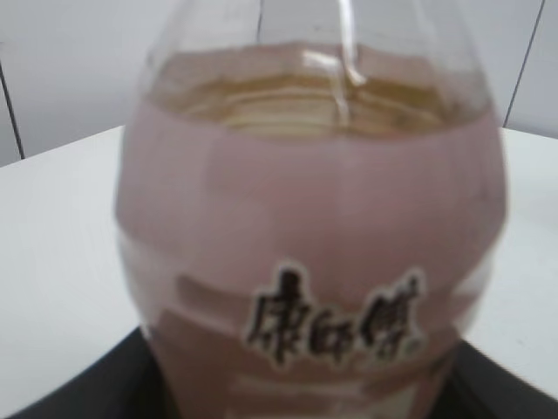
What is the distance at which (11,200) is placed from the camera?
36.3 cm

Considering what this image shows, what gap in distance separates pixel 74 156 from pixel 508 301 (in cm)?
40.8

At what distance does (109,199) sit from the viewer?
1.219ft

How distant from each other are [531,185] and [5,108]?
543mm

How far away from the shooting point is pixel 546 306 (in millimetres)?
279

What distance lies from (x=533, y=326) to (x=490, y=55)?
0.430m

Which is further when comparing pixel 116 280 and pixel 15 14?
pixel 15 14

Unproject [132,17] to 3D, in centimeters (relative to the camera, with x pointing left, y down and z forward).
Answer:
(18.2, -22.1, 53.8)

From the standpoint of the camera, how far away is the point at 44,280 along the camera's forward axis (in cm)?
28.1

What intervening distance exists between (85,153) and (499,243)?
0.400 metres

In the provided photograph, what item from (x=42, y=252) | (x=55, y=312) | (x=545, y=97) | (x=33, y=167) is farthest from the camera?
(x=545, y=97)

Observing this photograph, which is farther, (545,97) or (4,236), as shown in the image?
(545,97)

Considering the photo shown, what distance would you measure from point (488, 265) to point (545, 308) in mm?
53

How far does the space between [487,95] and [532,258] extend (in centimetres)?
31.3

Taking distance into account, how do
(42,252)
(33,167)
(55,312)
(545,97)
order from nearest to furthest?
(55,312)
(42,252)
(33,167)
(545,97)

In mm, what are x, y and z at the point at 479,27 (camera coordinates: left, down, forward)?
(-265, -221, 571)

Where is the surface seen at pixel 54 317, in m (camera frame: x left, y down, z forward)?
(0.132, 0.071, 0.254)

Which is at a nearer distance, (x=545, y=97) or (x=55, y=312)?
(x=55, y=312)

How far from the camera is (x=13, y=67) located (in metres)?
0.447

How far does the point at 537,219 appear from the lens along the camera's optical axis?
1.226 ft

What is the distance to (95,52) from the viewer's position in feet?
1.682

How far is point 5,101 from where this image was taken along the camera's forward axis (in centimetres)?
45.0

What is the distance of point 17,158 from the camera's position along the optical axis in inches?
18.76
